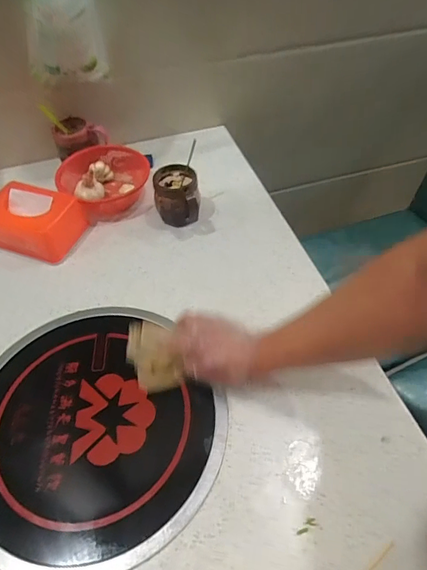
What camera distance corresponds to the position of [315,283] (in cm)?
66.9

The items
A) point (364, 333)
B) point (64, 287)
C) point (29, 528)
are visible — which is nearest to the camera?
point (364, 333)

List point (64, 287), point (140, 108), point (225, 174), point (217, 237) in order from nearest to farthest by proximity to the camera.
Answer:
point (64, 287), point (217, 237), point (225, 174), point (140, 108)

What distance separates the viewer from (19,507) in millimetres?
474

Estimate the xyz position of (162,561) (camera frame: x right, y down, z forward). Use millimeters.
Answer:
(-56, 301, 437)

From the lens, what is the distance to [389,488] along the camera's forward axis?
0.478 meters

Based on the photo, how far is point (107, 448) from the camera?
0.510 metres

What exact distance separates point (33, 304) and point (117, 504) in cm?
33.7

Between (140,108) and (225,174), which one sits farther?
(140,108)

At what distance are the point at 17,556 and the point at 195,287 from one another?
41.4 cm

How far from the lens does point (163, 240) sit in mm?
738

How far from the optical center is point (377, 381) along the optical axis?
56.1cm

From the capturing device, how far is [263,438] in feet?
1.693

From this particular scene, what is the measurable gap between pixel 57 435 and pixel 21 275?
294 millimetres

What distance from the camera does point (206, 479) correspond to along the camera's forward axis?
0.488 m

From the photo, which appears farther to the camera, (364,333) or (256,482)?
(256,482)

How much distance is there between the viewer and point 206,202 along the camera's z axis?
2.648ft

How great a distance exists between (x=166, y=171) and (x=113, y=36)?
372 millimetres

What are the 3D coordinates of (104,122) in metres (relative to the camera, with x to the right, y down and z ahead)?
(-0.304, -0.455, 1.124)

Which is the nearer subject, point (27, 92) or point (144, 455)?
point (144, 455)

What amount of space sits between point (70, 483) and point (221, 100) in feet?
2.993

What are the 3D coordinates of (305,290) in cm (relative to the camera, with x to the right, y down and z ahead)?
(15.2, 0.9, 66.3)

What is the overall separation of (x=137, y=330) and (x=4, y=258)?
30.2cm
